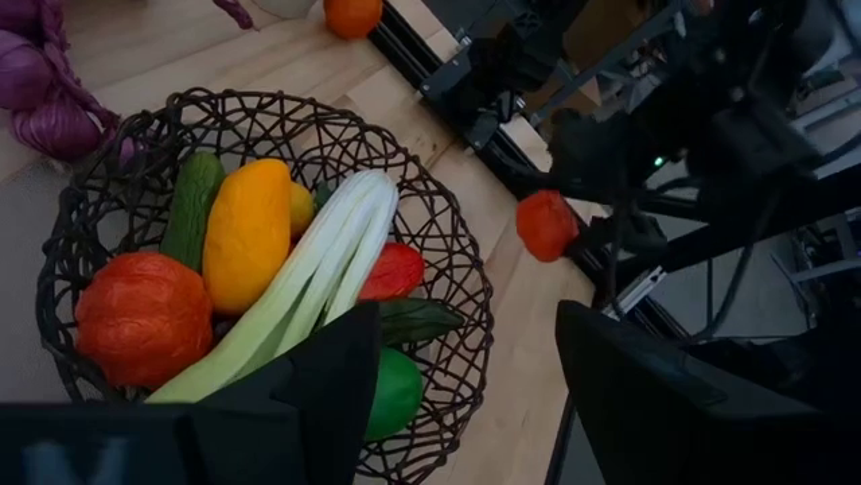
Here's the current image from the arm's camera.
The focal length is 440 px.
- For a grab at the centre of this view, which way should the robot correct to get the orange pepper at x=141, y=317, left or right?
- left
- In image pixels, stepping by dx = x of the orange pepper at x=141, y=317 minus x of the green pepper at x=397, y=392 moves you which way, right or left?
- left
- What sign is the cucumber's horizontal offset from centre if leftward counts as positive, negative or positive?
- positive
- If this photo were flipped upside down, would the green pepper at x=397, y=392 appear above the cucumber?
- yes
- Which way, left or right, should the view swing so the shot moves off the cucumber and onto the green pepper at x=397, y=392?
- right
